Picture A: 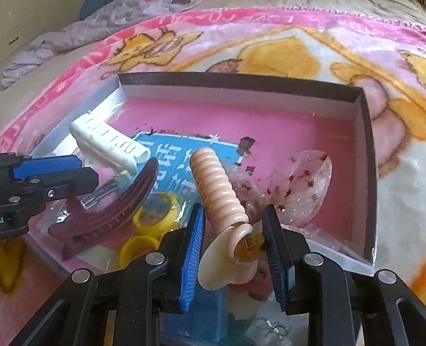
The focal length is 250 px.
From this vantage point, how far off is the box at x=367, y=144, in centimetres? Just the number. 15.4
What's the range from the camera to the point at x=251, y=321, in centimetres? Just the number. 12.3
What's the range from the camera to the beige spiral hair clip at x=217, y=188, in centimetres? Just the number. 12.2
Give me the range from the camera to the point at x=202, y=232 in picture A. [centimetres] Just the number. 11.2
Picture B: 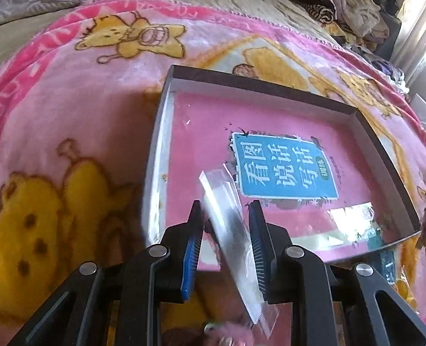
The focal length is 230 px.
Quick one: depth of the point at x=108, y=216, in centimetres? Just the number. 17.2
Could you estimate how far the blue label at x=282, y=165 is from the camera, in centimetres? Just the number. 24.4
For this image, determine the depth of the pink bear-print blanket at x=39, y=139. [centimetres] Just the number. 18.8
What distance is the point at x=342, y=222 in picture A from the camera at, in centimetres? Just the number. 15.0
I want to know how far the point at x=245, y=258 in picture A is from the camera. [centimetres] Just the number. 10.5
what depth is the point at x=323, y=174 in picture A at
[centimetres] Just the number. 13.1
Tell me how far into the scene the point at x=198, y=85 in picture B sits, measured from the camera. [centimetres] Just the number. 27.6
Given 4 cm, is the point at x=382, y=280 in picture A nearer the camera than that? Nope.
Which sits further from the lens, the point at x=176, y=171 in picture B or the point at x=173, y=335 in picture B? point at x=176, y=171 in picture B
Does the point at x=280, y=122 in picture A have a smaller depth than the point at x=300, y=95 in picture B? Yep.
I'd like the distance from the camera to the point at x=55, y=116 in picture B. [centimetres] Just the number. 20.8
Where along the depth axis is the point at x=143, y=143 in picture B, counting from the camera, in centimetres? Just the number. 22.2
